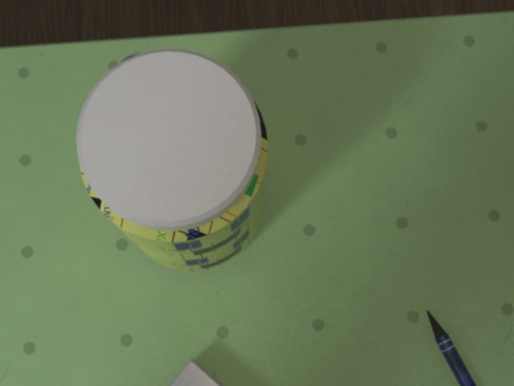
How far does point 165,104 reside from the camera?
0.995ft

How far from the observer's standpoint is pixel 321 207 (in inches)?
17.44

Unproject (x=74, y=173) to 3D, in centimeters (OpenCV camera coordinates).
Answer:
(-10.5, -1.1, 44.5)

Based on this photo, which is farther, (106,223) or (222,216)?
(106,223)

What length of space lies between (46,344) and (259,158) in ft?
0.61

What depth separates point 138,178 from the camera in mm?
297

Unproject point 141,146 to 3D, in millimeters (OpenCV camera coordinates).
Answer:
(-44, -18, 300)

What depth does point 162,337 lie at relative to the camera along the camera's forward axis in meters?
0.43

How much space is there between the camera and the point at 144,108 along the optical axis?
11.93 inches

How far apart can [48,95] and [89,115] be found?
165 mm

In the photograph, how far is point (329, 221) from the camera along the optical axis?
441 mm

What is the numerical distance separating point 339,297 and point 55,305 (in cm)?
15.7

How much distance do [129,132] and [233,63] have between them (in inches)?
6.72

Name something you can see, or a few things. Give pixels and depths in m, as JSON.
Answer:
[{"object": "jar", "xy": [175, 157], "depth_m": 0.299}]

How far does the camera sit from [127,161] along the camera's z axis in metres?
0.30

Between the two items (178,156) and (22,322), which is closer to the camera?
(178,156)

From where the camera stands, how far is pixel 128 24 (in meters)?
1.38

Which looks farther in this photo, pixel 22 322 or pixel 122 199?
pixel 22 322
